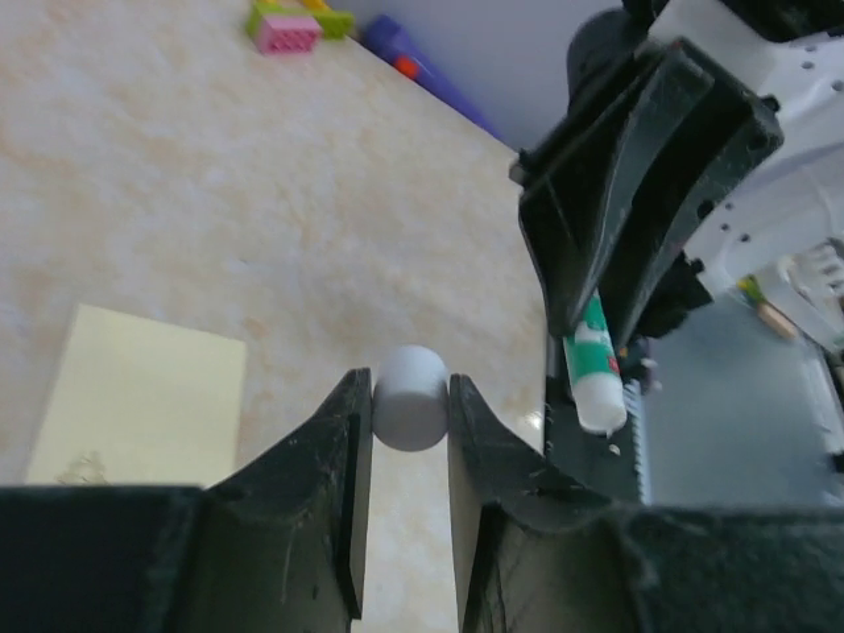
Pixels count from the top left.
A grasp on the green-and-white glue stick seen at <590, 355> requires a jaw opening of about 19 mm.
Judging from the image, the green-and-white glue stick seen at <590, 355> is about 49 mm long.
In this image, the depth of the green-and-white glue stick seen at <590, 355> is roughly 231 mm.
